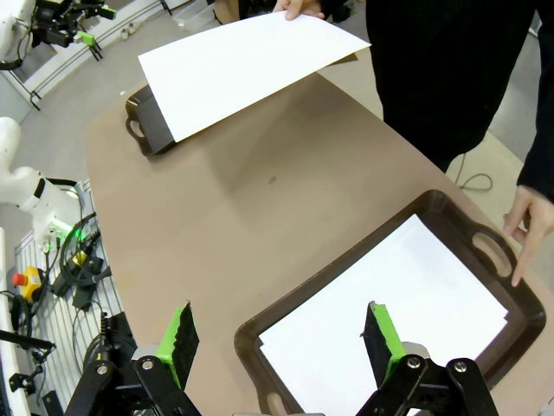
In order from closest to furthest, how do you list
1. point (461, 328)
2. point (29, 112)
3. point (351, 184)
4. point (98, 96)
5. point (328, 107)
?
1. point (461, 328)
2. point (351, 184)
3. point (328, 107)
4. point (98, 96)
5. point (29, 112)

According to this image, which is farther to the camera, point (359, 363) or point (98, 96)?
point (98, 96)

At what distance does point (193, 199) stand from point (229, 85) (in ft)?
0.880

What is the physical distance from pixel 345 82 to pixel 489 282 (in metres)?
1.789

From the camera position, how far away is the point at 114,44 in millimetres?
3319

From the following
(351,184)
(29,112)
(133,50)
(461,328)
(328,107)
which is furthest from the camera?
(29,112)

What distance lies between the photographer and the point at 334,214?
19.60 inches

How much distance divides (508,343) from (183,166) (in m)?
0.665

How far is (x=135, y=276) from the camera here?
1.748ft

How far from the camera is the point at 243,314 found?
45.8cm

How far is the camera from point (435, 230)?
44.0cm

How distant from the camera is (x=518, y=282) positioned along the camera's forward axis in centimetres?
35.6

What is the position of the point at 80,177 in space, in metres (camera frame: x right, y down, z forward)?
(-1.623, -0.331, 2.190)

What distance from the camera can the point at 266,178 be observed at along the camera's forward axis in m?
0.561

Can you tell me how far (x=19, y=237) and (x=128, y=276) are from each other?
2.500 m

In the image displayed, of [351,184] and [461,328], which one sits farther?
[351,184]

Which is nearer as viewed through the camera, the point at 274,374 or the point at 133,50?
the point at 274,374

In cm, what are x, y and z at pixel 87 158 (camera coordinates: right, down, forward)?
(-51.9, -16.2, 73.3)

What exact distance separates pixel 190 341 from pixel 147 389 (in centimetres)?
4.4

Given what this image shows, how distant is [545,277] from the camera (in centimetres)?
108.7

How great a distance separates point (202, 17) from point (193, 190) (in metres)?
3.076

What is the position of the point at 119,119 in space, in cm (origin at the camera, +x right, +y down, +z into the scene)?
(-45.2, -27.9, 77.8)

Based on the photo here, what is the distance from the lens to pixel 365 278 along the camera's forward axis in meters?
0.435
